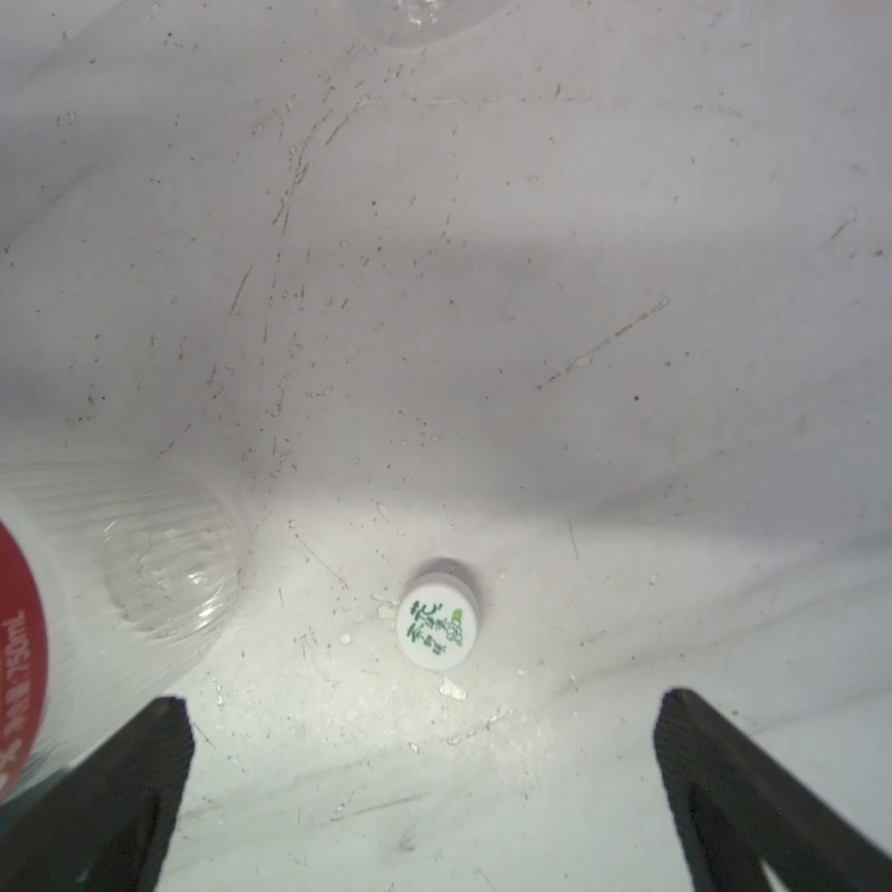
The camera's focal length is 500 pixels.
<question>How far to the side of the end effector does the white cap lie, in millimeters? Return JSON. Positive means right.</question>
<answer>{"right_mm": 6}</answer>
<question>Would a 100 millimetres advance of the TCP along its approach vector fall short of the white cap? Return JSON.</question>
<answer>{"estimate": false}</answer>
